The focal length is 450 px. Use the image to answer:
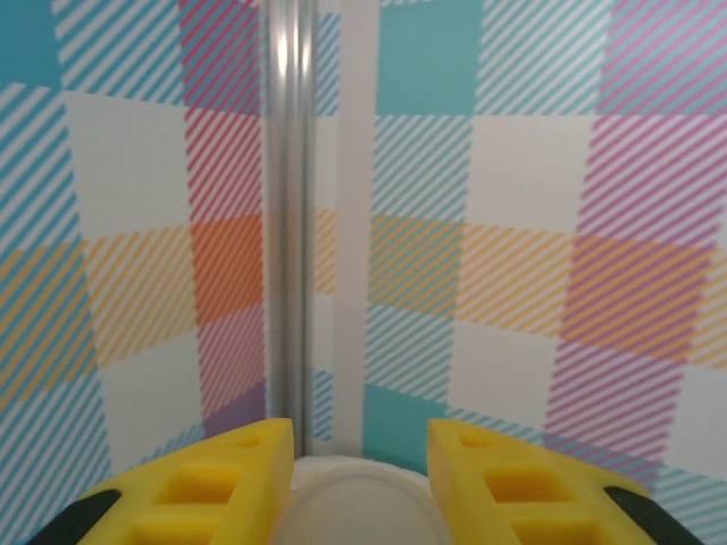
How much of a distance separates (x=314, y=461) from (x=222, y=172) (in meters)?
0.262

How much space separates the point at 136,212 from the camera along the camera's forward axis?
305mm

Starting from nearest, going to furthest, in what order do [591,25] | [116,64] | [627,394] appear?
[116,64], [591,25], [627,394]

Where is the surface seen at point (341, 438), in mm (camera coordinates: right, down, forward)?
(-17, 183, 493)

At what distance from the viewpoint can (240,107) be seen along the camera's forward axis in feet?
1.240

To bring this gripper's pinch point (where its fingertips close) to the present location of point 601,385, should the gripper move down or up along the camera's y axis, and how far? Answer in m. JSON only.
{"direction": "down", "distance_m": 0.055}

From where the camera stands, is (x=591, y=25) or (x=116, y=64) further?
(x=591, y=25)

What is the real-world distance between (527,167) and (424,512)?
326mm

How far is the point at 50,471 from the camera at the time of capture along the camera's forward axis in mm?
276

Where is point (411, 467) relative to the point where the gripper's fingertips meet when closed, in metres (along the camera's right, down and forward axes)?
(0.056, 0.164, 0.366)

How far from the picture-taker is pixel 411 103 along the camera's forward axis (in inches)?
14.89

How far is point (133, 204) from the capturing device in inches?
11.87

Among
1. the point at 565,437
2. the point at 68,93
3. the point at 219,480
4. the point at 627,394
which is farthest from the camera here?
the point at 565,437

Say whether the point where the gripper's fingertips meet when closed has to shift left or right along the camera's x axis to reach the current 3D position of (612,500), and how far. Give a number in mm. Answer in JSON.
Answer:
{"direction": "right", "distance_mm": 34}

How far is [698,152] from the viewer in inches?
11.72

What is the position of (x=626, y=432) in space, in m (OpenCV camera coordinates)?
(0.217, 0.127, 0.356)

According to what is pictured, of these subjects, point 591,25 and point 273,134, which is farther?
point 273,134

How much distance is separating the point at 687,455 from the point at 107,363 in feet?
1.421

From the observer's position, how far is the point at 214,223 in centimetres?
37.1

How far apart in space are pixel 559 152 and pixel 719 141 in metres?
0.097

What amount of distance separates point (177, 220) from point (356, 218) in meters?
0.162

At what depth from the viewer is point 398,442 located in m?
0.460

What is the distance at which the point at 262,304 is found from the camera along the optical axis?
446mm

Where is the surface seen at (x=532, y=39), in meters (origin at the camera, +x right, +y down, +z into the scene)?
(0.130, -0.174, 0.327)

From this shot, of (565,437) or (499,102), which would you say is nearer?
(499,102)

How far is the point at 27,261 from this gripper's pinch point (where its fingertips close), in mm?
245

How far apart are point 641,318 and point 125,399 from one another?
38.6 centimetres
